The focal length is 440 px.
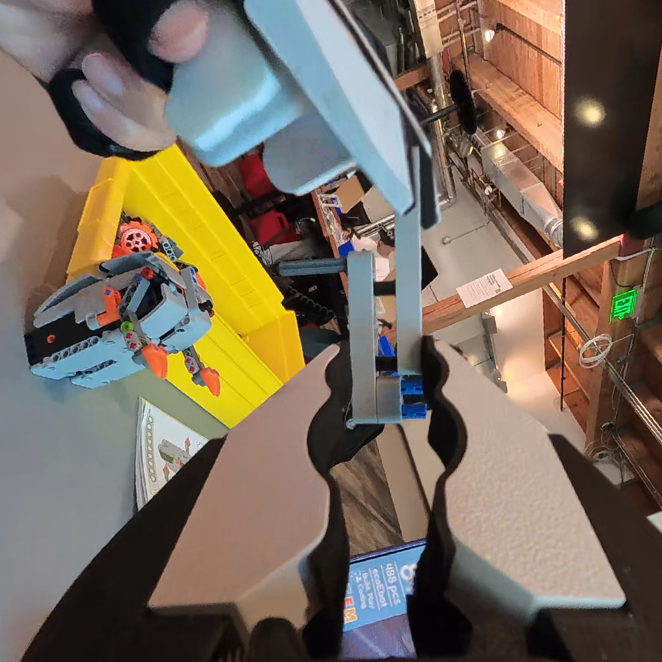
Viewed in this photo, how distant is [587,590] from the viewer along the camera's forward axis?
5.6 cm

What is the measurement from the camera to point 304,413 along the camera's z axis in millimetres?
101

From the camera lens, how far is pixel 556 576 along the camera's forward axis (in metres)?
0.058

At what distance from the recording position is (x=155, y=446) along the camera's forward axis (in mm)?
424

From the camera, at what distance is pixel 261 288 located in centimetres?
67.7

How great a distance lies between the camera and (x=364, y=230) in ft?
13.484

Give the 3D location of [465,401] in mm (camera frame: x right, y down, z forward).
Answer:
(32, 17, 100)

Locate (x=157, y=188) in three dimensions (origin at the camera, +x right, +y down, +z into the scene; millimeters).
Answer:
(-188, -154, 563)

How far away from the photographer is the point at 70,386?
375 millimetres

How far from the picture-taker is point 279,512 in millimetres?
76

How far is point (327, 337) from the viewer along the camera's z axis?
9.733ft

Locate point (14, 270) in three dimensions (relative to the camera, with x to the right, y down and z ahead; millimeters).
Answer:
(-234, -40, 385)
